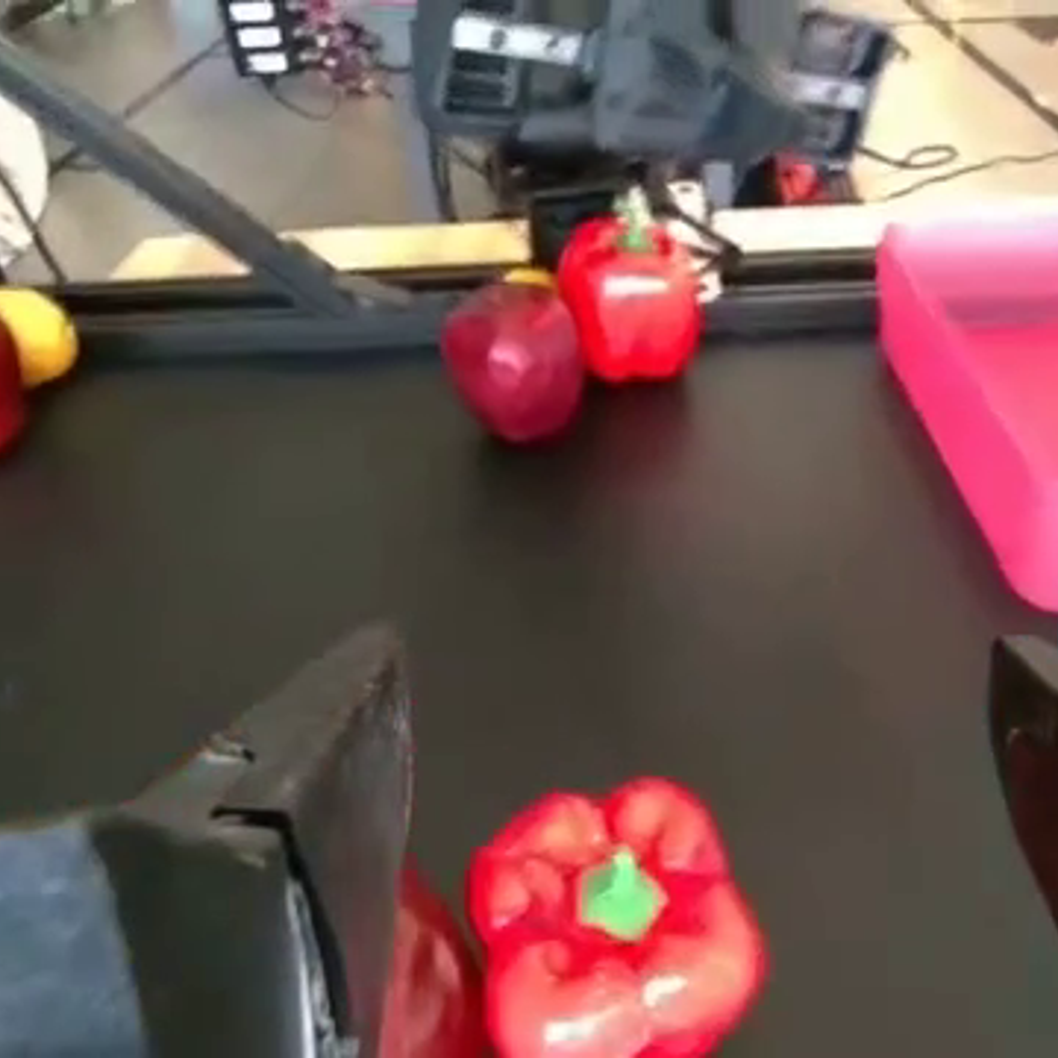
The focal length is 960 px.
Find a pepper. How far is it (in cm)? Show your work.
Location: (606, 900)
Opposite edges: (485, 946), (746, 906)
Size in the image = sqrt((746 - 485)**2 + (946 - 906)**2) = 264 px
Physical size ~ 6.1 cm
Distance = focal length * physical size / size in the image = 960 * 6.1 / 264 = 22.2 cm
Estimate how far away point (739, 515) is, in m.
0.437
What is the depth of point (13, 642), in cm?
39.2
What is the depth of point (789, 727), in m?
0.342
